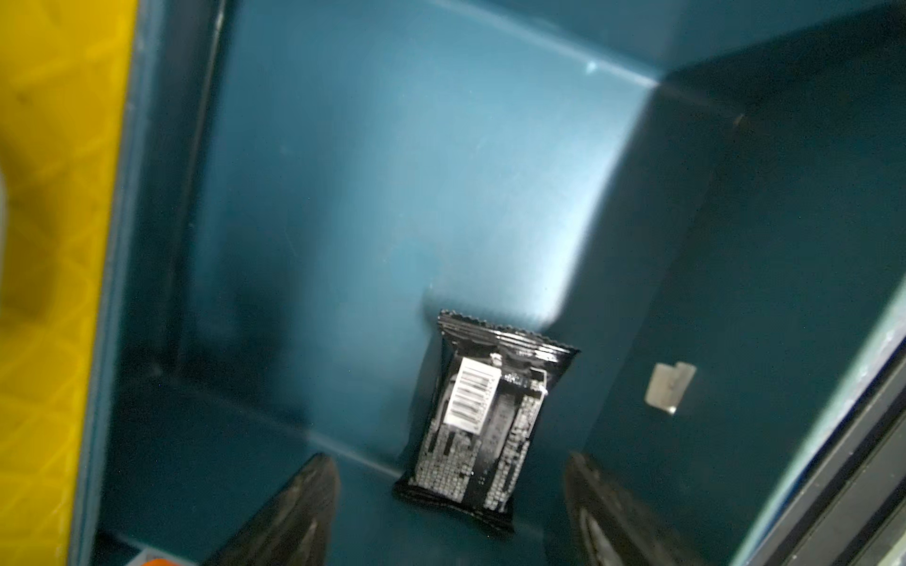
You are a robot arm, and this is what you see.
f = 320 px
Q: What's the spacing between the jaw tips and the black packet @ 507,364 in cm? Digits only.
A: 4.2
